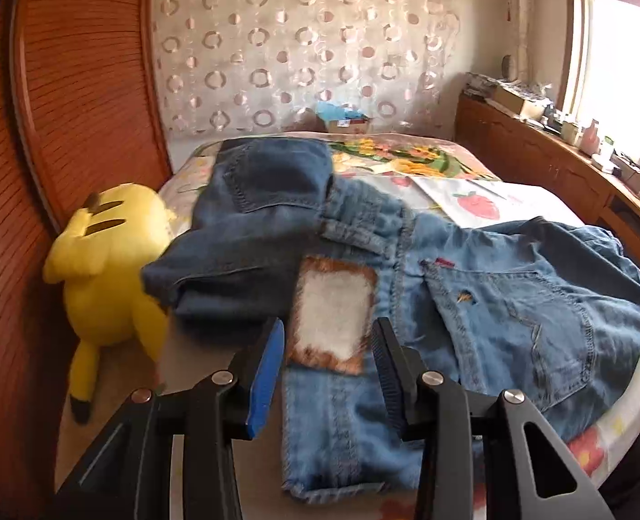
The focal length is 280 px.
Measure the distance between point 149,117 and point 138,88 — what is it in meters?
0.148

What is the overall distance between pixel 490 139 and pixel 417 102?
0.658 metres

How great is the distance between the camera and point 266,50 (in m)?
1.535

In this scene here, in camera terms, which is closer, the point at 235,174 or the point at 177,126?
the point at 235,174

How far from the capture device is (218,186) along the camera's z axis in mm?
301

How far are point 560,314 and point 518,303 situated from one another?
0.171ft

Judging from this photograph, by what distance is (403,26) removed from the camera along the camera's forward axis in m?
1.471

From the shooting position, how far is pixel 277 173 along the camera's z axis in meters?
0.300

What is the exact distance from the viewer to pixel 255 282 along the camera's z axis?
0.684ft

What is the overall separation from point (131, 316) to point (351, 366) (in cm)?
40.7

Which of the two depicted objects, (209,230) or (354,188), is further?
(209,230)

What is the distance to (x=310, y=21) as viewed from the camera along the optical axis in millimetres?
1432

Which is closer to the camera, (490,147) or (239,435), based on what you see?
(239,435)

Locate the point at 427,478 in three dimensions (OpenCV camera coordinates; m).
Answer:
(0.023, 0.047, 0.043)

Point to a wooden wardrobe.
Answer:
[73, 90]

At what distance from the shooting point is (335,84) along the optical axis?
180.2 cm

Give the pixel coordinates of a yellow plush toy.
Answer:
[109, 271]

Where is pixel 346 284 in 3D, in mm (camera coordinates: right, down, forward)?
(17, 16, 177)

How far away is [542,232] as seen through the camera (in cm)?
26.8
